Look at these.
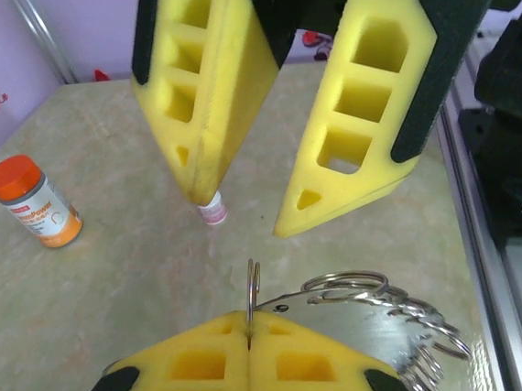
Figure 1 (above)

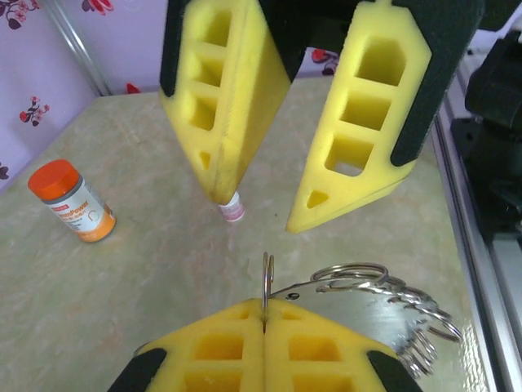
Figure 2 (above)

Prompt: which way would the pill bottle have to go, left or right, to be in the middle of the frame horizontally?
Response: right

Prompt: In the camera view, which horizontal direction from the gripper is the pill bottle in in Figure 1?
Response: left

